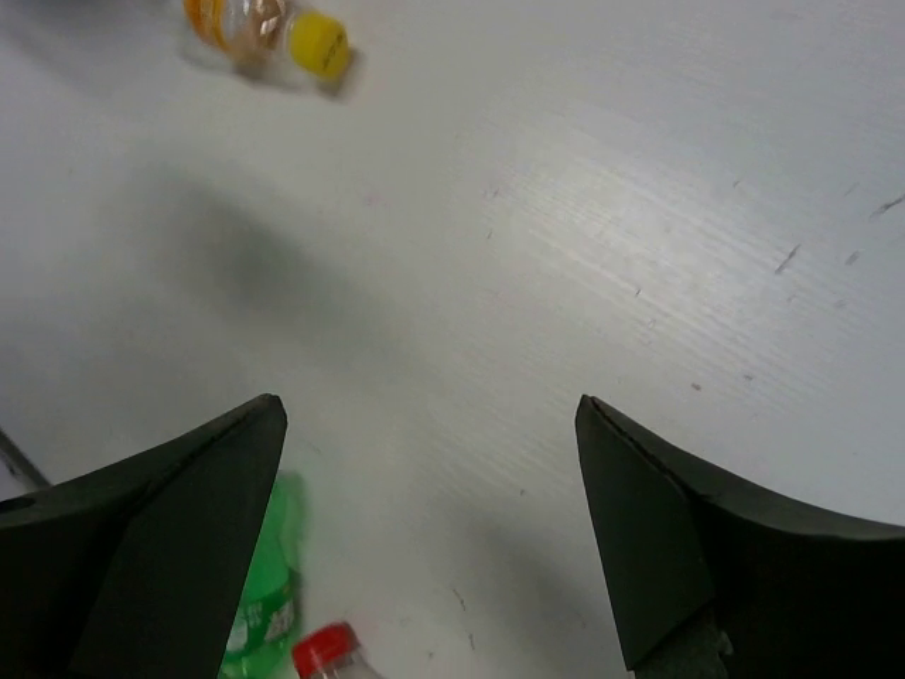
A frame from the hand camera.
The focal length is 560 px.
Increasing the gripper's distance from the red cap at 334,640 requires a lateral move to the right.
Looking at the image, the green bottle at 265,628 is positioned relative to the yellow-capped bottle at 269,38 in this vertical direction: down.
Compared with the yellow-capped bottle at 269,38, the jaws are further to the right in the image.
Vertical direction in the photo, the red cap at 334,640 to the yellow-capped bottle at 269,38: up.
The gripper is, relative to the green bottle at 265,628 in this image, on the right.
